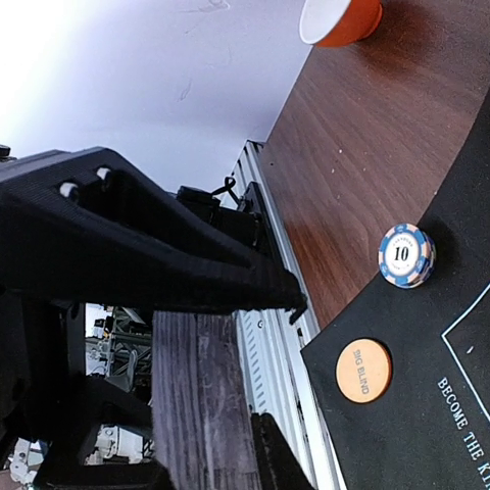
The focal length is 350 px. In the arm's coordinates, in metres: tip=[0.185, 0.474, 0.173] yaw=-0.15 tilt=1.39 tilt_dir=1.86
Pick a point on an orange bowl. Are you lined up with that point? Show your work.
Orange bowl: at (353, 22)
Going straight down, the gripper lands at: (229, 428)
Gap right in the image ≈ 0.076 m
Gap up in the image ≈ 0.323 m
Image right, in the arm's axes = (cos(yaw), sin(yaw)) = (cos(-0.15), sin(-0.15)) = (0.989, -0.149)
Image up, in the arm's axes = (-sin(yaw), cos(yaw)) = (0.149, 0.989)
Move = gap right * image right + gap up * image up = 0.076 * (0.989, -0.149) + 0.323 * (0.149, 0.989) = (0.123, 0.308) m
Target = tip + move = (0.185, 0.474) + (0.123, 0.308) = (0.308, 0.782) m
Length of the move = sqrt(0.123^2 + 0.308^2) = 0.332 m
Lined up (within 0.02 m)? 0.332 >= 0.02, so no
